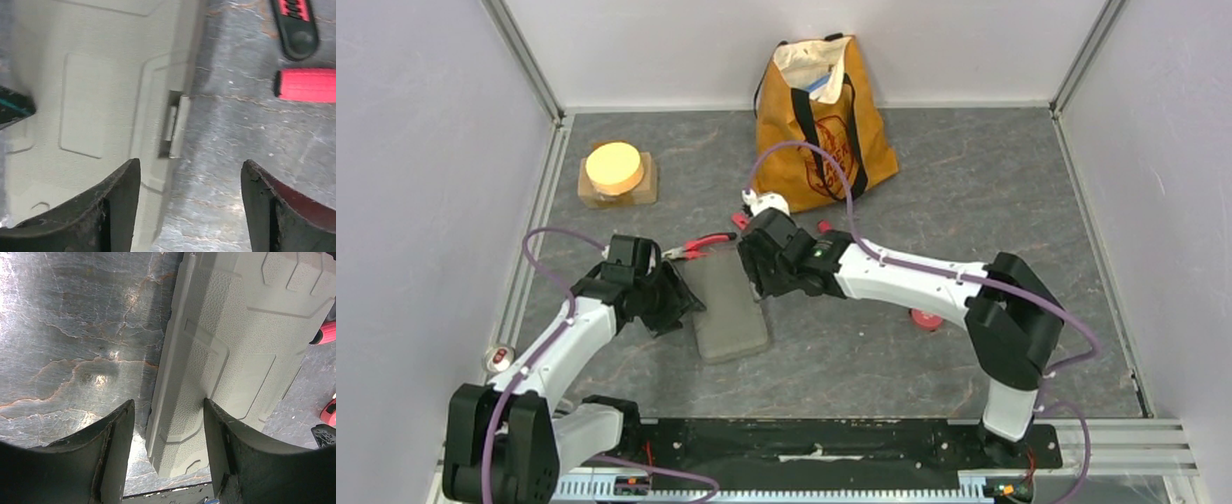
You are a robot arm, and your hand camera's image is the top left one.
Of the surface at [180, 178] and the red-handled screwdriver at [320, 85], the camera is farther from the surface at [180, 178].
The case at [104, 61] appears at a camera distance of nineteen centimetres.
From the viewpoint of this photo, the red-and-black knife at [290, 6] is eighteen centimetres away.
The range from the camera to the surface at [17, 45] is twenty centimetres.
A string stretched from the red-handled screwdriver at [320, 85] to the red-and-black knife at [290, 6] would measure five centimetres.
